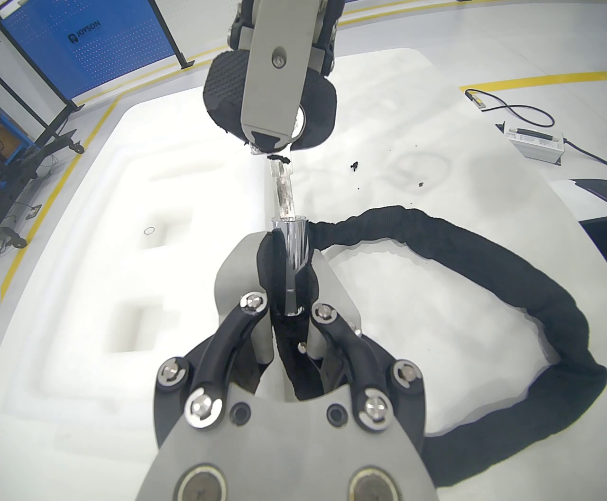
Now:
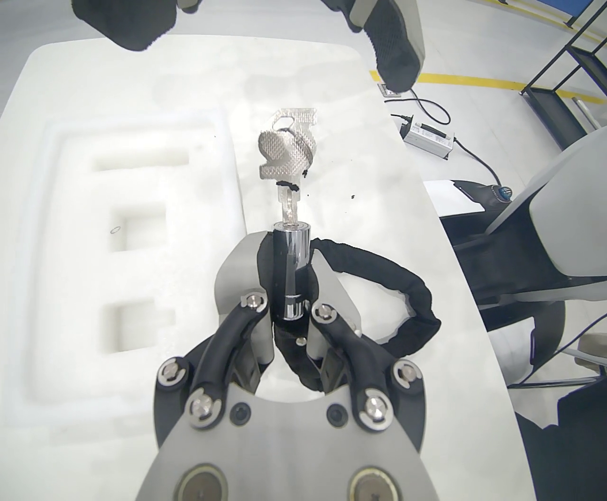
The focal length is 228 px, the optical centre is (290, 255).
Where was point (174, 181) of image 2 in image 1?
[209, 185]
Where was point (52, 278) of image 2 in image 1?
[89, 276]
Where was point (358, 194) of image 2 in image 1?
[429, 182]
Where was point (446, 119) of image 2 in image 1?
[548, 121]
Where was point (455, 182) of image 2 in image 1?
[577, 181]
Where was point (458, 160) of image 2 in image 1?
[575, 164]
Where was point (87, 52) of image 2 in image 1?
[165, 105]
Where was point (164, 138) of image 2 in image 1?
[207, 151]
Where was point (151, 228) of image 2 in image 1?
[180, 229]
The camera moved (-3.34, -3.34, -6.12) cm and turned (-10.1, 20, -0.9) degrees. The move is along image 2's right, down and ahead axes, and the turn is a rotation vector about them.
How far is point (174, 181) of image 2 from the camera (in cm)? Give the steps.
In image 1: (209, 185)
Lens distortion: small
Without the rotation = (209, 185) rotated by (10.1, -20, 0.9) degrees = (90, 112)
Shift in x = 90 − 174 = -84 px
Pixels from centre = 90 − 290 = -200 px
Depth = (focal length × move right − pixels from centre × move ahead) / shift = (228 × (-3.34) − (-200) × (-6.12)) / (-84) = (-761.52 − 1224) / (-84) = -1985.52 / (-84) = 23.6 cm
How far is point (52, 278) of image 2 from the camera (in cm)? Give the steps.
In image 1: (89, 276)
Lens distortion: too large to triangulate
Estimated depth ≈ 18.6 cm
